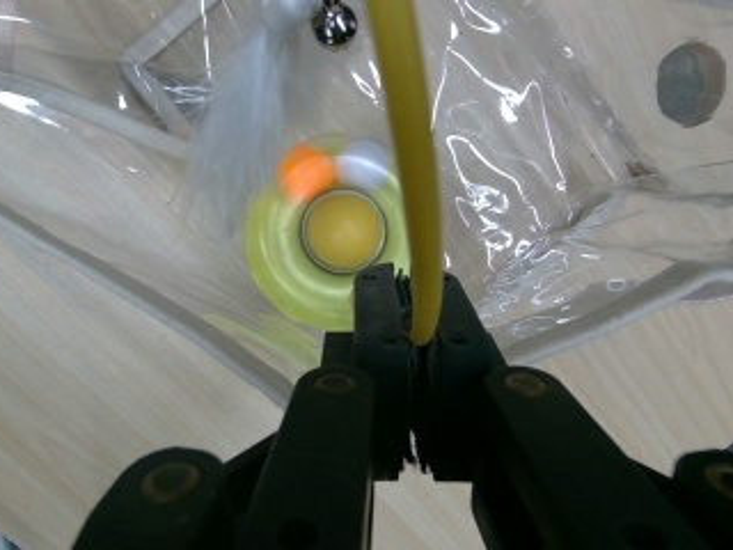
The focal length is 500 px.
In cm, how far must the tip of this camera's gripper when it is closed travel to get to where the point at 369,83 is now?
20.5

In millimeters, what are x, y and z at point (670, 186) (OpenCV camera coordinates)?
(198, -58, 326)

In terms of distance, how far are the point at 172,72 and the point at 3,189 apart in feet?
0.366

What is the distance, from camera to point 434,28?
0.283 metres

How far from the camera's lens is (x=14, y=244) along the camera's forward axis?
271mm

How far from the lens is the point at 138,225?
279mm

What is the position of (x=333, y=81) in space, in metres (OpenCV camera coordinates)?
(-0.019, -0.109, 0.279)

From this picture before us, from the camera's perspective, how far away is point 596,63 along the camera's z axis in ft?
0.994

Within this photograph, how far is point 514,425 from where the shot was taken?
63mm

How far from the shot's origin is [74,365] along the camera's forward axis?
0.951ft

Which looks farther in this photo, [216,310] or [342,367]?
[216,310]

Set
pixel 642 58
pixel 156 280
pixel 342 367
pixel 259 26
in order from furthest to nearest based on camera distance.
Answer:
pixel 642 58 → pixel 156 280 → pixel 259 26 → pixel 342 367

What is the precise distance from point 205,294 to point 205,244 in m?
0.030

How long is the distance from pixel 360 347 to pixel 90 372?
0.271 meters

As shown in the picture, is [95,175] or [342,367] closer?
[342,367]

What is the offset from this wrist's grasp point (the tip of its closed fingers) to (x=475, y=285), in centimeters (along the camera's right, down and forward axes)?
(6.3, 0.0, 20.8)

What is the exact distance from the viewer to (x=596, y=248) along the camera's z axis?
0.326 meters

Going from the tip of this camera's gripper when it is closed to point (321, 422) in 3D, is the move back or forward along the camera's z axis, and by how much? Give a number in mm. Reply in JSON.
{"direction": "back", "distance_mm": 48}

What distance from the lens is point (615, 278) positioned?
330mm

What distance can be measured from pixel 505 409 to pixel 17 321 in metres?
0.305

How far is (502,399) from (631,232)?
307mm

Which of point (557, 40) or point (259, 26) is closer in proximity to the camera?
point (259, 26)

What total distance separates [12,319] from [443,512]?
303mm

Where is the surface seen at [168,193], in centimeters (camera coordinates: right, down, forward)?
(-11.1, -4.6, 27.8)

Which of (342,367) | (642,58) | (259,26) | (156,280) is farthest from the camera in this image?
(642,58)

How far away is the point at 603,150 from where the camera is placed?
1.036ft

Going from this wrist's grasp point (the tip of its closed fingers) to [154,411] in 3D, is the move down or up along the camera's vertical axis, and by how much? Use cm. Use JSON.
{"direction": "down", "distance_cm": 7.8}
